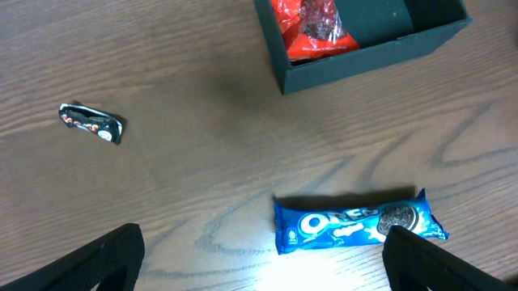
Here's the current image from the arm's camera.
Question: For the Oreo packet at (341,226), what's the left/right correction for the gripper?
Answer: Right by 85 mm

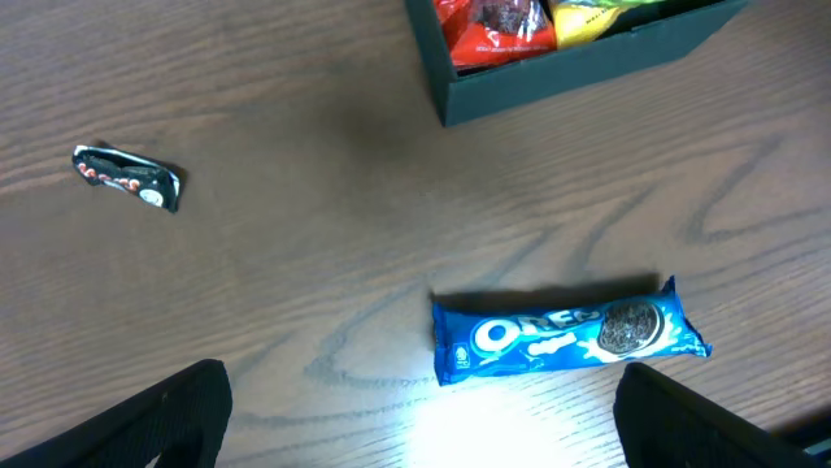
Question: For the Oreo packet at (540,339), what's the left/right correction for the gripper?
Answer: Right by 81 mm

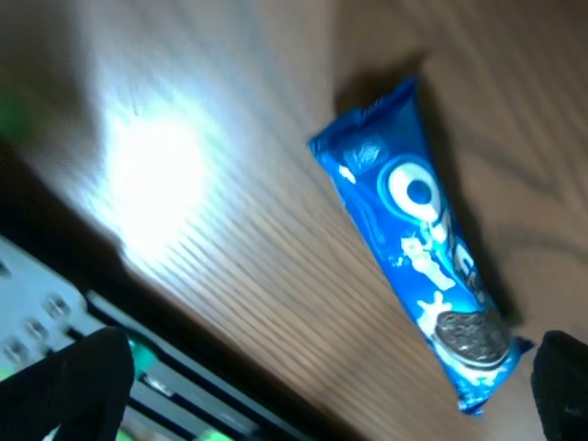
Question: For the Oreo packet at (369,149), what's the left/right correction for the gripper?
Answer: Right by 17 mm

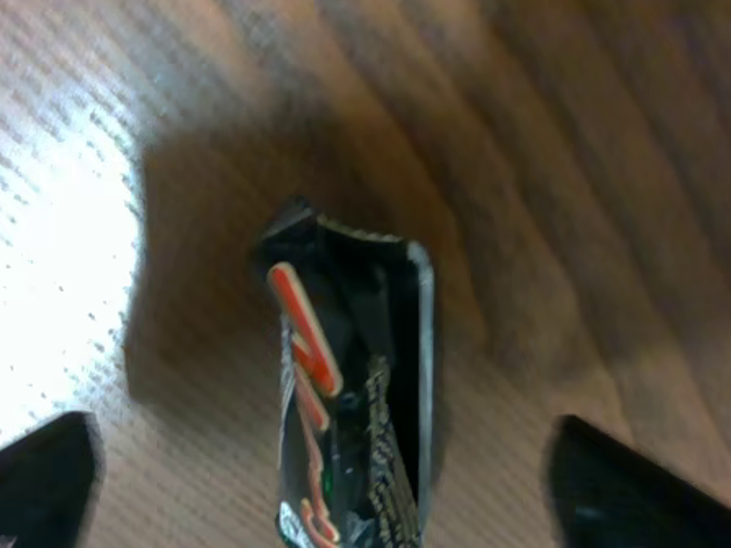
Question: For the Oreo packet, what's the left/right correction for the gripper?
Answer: Right by 5 mm

